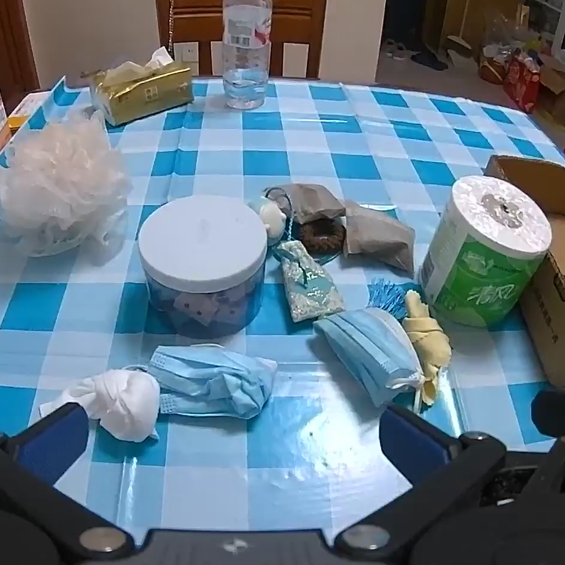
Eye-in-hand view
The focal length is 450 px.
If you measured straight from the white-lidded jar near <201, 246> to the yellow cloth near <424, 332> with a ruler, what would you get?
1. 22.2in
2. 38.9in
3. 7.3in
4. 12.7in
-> 3
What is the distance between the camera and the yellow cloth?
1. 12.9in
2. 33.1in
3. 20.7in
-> 1
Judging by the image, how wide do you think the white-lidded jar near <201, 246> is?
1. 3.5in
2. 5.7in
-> 1
